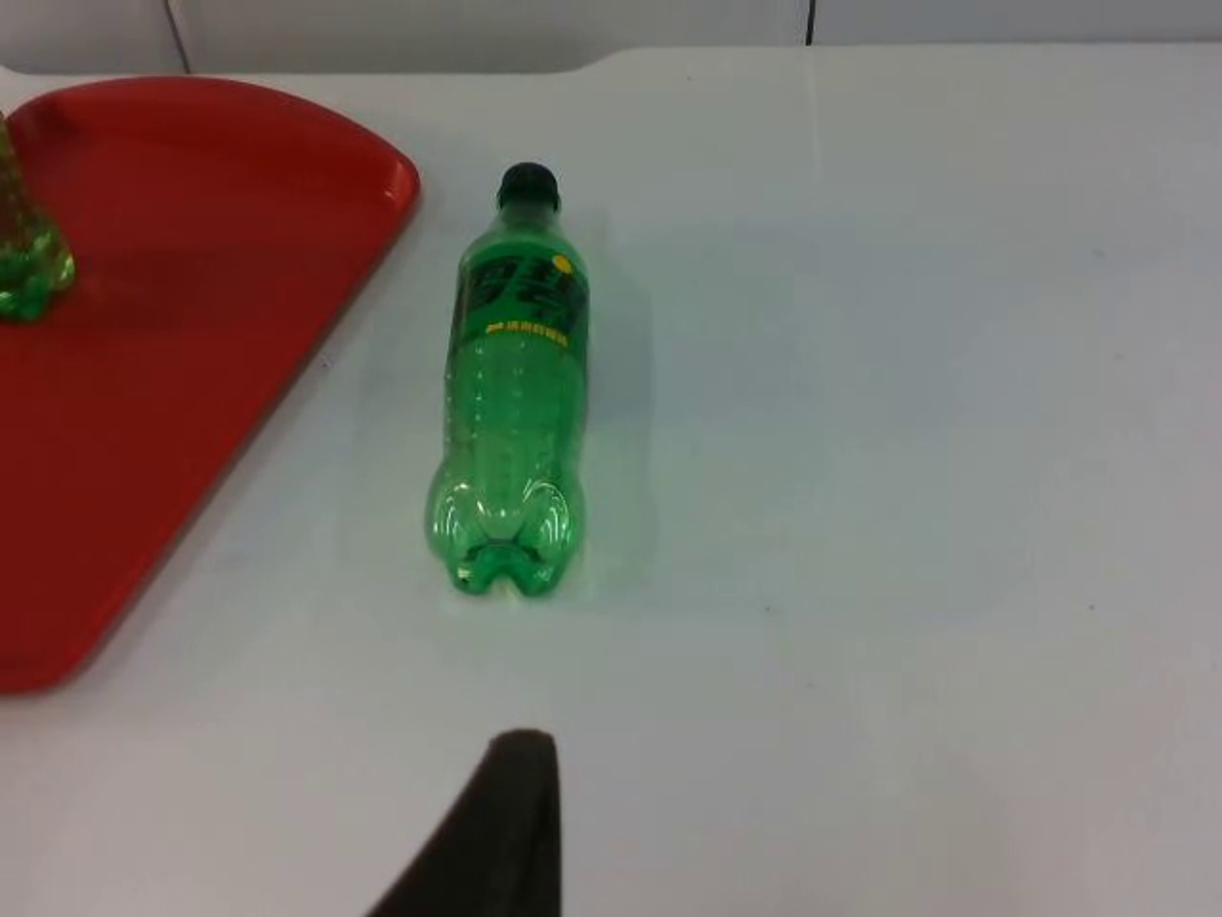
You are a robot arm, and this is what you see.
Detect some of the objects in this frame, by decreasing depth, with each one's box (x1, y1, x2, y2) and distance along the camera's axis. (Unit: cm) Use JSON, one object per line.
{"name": "red tray", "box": [0, 78, 420, 692], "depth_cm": 62.1}
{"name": "green plastic bottle", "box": [428, 162, 588, 596], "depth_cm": 44.2}

